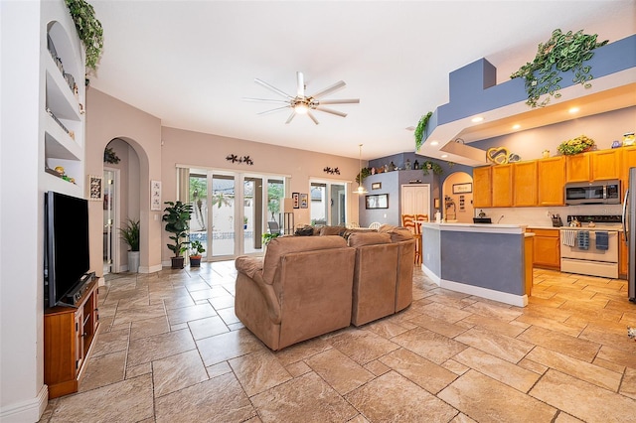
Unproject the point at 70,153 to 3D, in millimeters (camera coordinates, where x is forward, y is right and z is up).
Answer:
(2471, -2288, 536)

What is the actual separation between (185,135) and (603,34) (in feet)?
23.0

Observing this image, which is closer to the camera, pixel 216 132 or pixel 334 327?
pixel 334 327

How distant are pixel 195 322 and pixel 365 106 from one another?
14.1 ft

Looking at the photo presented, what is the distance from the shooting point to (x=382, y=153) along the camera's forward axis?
8.80 metres

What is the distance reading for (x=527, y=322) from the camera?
2.98 metres

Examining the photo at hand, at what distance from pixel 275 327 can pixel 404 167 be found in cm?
737

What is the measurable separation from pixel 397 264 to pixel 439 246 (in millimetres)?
1698

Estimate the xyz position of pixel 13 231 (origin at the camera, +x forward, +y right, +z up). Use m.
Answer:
(1.55, -1.77, -0.12)

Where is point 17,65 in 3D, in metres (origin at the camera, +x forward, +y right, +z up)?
(1.58, -1.78, 0.87)

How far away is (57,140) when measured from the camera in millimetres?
2055

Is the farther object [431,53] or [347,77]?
[347,77]

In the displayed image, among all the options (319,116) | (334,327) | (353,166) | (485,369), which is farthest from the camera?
(353,166)

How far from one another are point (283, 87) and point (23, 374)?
13.1 feet

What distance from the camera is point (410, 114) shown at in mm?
5273

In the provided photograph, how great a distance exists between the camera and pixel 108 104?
446cm

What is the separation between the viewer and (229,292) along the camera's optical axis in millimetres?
4141

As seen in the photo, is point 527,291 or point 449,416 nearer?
point 449,416

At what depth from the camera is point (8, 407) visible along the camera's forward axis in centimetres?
151

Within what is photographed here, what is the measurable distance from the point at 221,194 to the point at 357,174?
4.85 m

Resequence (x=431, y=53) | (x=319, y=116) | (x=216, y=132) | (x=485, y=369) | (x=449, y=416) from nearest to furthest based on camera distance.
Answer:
(x=449, y=416) → (x=485, y=369) → (x=431, y=53) → (x=319, y=116) → (x=216, y=132)

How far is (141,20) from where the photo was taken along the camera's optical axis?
267cm

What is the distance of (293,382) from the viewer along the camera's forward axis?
1.92 m
